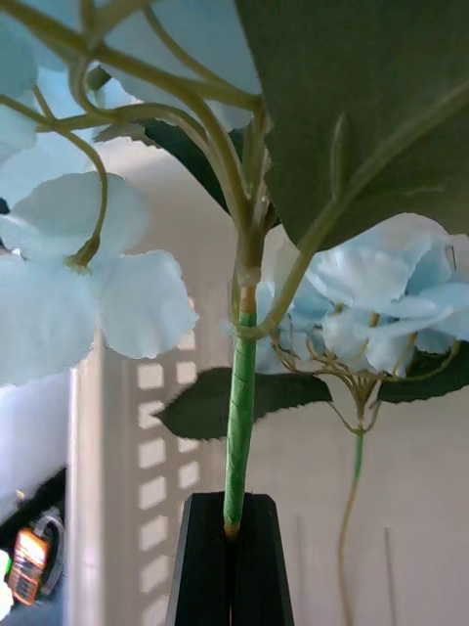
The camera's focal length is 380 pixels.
how far away is the spot at pixel (x=190, y=246) from the spot at pixel (x=340, y=392)
Give it in meters. Leave out the unit.

0.158

What's the range from the camera to the spot at pixel (x=206, y=325), in meters? Leave out the unit.

0.315

Estimate the distance between the camera and the spot at pixel (x=138, y=508). Give it in meters. Leave out the unit.

0.244

How far into the scene is the spot at pixel (x=340, y=392), counting from the camera, in meters? Leave out the unit.

0.264

What distance separates the spot at pixel (x=317, y=617) from the camera, in meters? Leave out the unit.

0.260

Camera distance of the spot at pixel (x=442, y=588), in meters? Leave out the unit.

0.230

please estimate depth for the spot at pixel (x=190, y=246)
Give it in meters. Leave out the unit.

0.305

